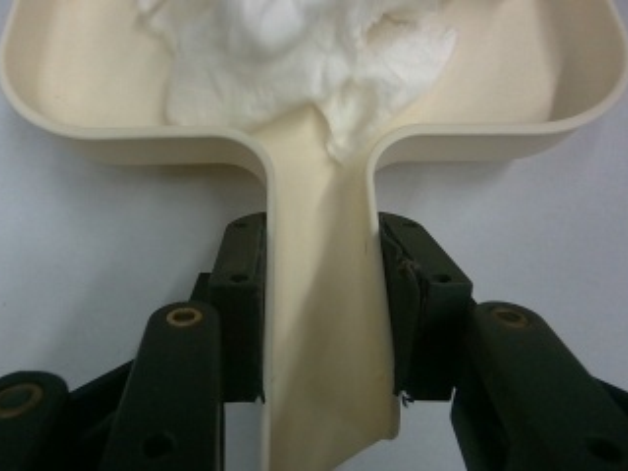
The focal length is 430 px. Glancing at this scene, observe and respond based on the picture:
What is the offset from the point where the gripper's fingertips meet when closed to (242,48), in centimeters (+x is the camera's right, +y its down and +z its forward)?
(-2.0, -5.9, 0.1)

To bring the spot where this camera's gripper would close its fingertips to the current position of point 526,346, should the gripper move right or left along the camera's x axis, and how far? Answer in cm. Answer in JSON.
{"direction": "right", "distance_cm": 3.0}

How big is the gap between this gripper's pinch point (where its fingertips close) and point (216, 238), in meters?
0.038

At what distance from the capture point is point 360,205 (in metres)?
0.101

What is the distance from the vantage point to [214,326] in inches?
2.56

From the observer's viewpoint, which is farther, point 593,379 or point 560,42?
point 560,42

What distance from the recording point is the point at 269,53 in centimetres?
11.3

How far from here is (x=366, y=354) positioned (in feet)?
0.288

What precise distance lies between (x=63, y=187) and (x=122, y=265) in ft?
0.110

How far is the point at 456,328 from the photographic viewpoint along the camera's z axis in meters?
0.074

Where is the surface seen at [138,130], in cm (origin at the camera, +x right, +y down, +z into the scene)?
(-3.9, -2.3, 9.1)

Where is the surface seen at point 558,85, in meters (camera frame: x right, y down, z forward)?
(0.069, -0.043, 0.126)

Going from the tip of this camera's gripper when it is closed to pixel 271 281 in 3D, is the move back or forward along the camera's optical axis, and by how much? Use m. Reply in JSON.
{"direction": "back", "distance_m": 0.028}

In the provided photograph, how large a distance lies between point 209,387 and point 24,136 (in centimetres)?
12.9

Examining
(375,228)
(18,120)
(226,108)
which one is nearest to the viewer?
(375,228)

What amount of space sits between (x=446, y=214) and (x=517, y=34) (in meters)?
0.057

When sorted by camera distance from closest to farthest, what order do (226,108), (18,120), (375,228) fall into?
(375,228)
(226,108)
(18,120)

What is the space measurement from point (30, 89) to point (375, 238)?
0.096 metres

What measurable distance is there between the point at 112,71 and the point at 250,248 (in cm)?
7.9

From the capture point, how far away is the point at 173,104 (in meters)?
0.113

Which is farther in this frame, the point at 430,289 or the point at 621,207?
the point at 621,207

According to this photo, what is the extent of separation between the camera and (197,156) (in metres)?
0.102

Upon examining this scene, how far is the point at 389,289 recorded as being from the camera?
3.33 inches

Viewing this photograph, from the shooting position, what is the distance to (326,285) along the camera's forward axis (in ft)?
0.318

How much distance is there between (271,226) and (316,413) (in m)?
0.039

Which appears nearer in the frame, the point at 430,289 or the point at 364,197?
the point at 430,289

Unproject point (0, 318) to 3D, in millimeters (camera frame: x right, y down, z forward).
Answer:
(-96, 26, 123)
